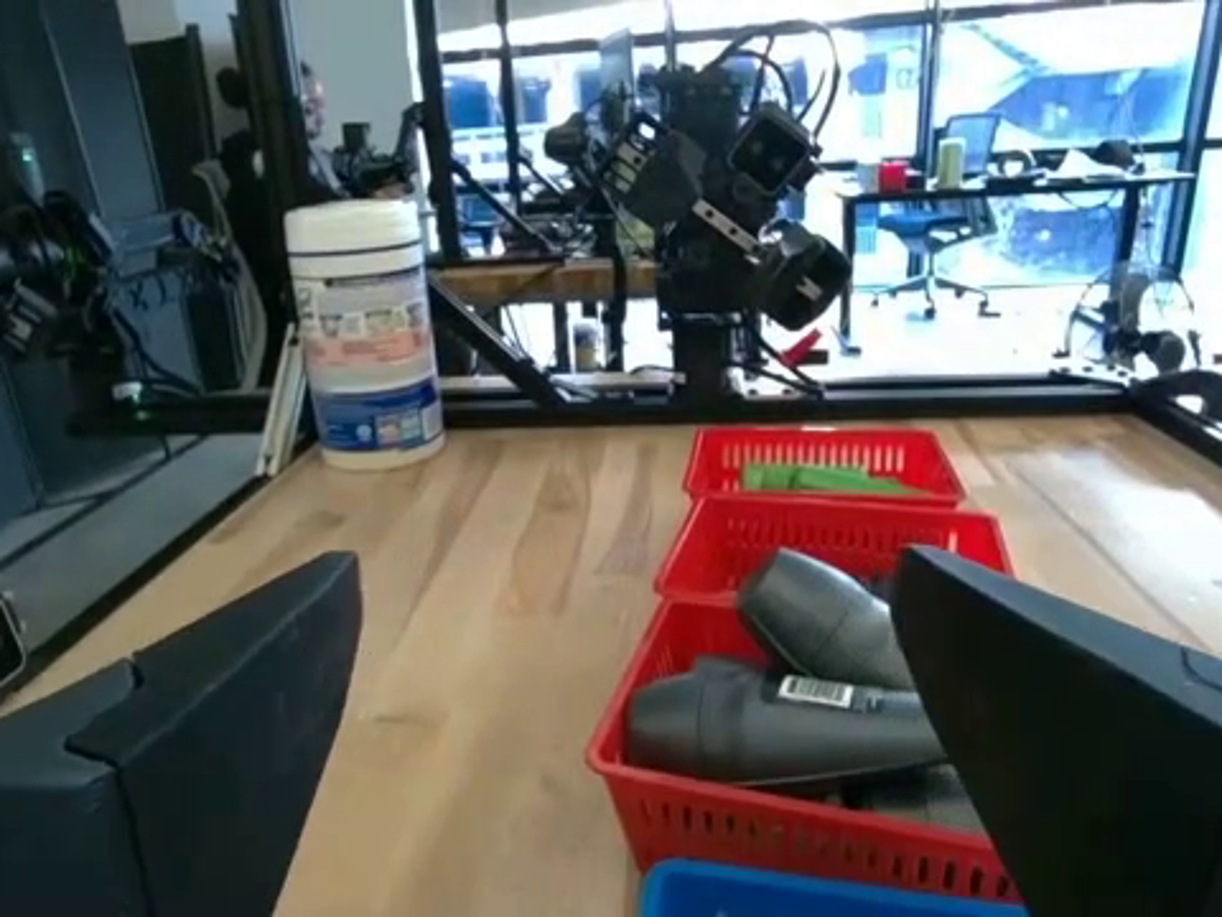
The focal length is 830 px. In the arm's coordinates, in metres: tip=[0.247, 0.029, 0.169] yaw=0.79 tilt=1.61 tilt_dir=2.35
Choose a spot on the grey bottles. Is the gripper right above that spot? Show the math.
Grey bottles: pixel (790, 701)
Where the gripper would land: below the picture
Gap right in the picture ≈ 0.052 m
Gap up in the picture ≈ 0.133 m
Picture right, in the arm's axes = (cos(yaw), sin(yaw)) = (cos(0.79), sin(0.79)) = (0.704, 0.710)
Picture up, in the arm's axes = (-sin(yaw), cos(yaw)) = (-0.710, 0.704)
Move = gap right × picture right + gap up × picture up = 0.052 × (0.704, 0.710) + 0.133 × (-0.710, 0.704) = (-0.058, 0.131) m
Target = tip + move = (0.247, 0.029) + (-0.058, 0.131) = (0.189, 0.160) m
Length of the move = √((-0.058)² + 0.131²) = 0.143 m
Lined up (within 0.02 m)? 0.143 ≥ 0.02, so no
